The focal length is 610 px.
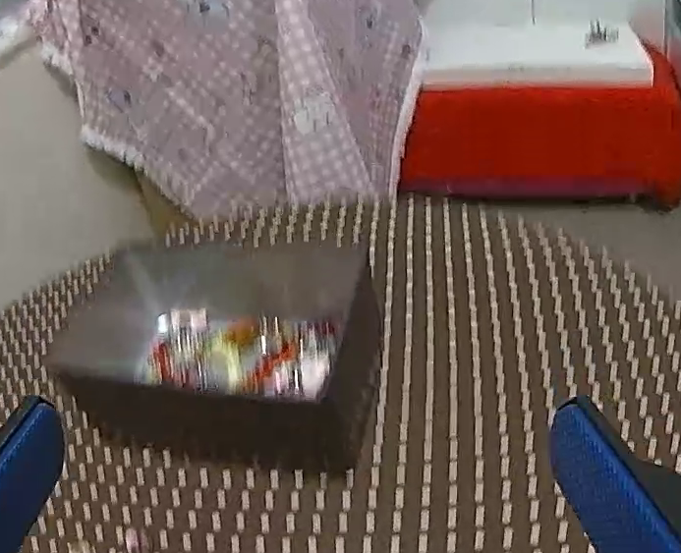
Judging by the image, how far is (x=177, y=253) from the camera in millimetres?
319

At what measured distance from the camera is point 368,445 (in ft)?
0.925

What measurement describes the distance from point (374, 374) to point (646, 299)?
0.158 metres

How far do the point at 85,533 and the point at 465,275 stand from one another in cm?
25.2

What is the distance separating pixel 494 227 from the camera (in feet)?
1.245

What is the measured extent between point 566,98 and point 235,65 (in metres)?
0.737

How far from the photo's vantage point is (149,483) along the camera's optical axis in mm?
284

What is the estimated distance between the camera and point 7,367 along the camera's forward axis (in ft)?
1.183

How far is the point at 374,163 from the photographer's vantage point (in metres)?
1.142

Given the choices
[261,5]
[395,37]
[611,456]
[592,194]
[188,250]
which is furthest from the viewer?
[592,194]

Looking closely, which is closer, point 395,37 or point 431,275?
point 431,275

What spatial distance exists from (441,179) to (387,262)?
1.127m

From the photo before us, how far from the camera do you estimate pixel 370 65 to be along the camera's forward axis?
1.189 metres

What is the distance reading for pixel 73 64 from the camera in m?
0.972

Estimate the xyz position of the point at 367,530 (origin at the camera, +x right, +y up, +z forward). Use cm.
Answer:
(1.3, -11.1, 24.8)

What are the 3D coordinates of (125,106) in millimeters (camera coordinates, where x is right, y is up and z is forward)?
(-406, 319, 1067)

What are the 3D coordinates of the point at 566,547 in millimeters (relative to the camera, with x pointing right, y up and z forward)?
(95, -114, 224)

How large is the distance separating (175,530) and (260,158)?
0.845 m

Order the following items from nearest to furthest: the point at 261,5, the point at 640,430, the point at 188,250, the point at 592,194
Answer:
the point at 640,430
the point at 188,250
the point at 261,5
the point at 592,194

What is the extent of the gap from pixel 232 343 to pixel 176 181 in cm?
86.6

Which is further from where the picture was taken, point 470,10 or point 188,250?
point 470,10

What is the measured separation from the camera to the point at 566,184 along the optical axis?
4.553 feet

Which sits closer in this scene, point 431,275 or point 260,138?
point 431,275
